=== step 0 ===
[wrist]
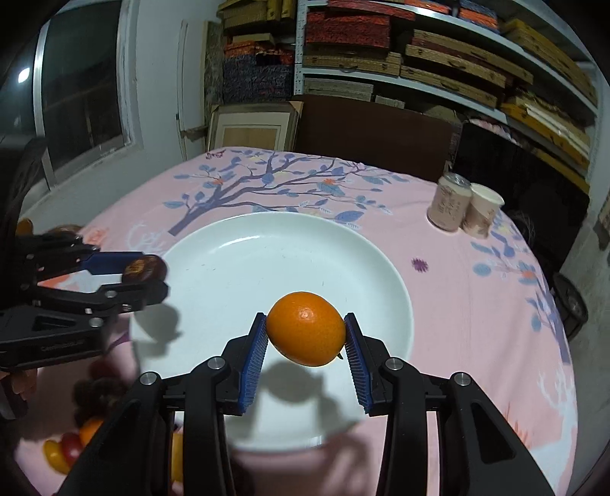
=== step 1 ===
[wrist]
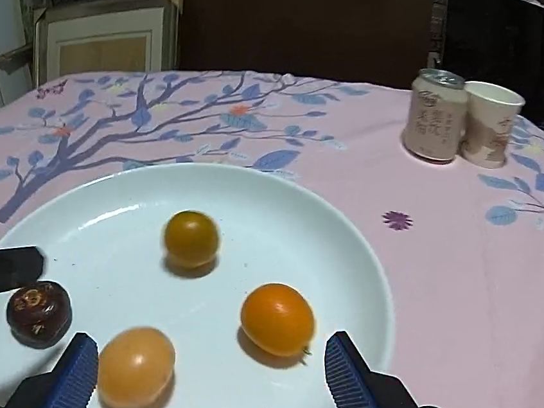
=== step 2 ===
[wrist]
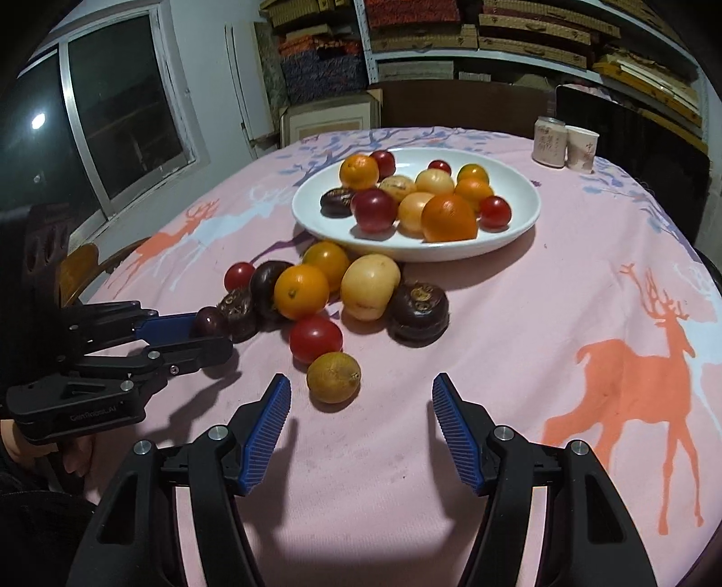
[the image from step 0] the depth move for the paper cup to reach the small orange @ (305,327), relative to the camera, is closer
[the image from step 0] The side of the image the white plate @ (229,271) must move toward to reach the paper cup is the right.
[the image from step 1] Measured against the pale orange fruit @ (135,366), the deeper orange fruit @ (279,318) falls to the right in the image.
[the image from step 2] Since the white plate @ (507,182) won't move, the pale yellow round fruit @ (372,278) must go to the right in the image to meet it.
